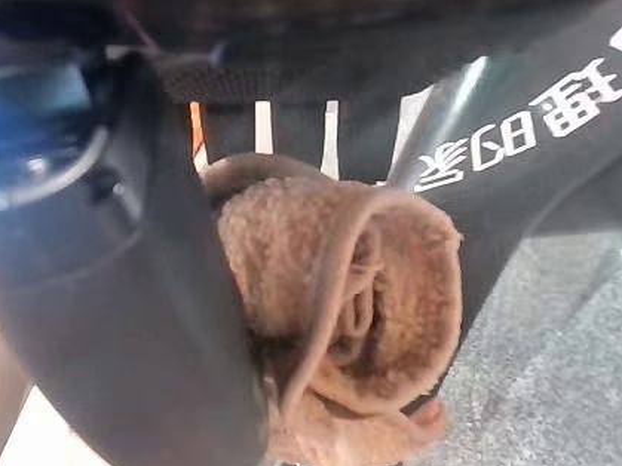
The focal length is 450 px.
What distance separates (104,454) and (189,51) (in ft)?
0.234

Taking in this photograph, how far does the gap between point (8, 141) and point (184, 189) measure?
25 mm

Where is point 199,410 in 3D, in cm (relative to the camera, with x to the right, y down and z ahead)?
(-2.0, 3.2, 8.1)

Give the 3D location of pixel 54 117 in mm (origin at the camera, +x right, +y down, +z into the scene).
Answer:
(-32, -14, 52)

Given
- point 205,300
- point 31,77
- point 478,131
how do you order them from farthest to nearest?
point 478,131 → point 205,300 → point 31,77

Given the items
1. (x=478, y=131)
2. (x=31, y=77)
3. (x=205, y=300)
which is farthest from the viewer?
(x=478, y=131)

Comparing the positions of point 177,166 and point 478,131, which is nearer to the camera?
point 177,166

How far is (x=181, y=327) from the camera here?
73mm

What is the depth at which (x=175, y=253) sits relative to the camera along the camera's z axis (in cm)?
6.8

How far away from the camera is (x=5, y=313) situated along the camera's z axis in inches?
2.38

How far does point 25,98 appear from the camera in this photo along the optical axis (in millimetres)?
51

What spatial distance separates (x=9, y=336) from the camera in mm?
63

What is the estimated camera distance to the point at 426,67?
0.068 m

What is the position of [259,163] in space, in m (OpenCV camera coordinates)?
(-0.011, -0.015, 0.098)

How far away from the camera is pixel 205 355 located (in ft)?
0.253

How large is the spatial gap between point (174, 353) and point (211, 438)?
2.0 cm

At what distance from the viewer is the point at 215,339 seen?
0.078 m

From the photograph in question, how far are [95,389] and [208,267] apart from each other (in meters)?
0.028

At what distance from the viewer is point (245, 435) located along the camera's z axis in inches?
3.36

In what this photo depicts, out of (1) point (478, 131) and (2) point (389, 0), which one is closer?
(2) point (389, 0)

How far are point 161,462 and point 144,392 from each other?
1.7cm

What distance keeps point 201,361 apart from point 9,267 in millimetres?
35

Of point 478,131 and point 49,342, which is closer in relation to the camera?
point 49,342
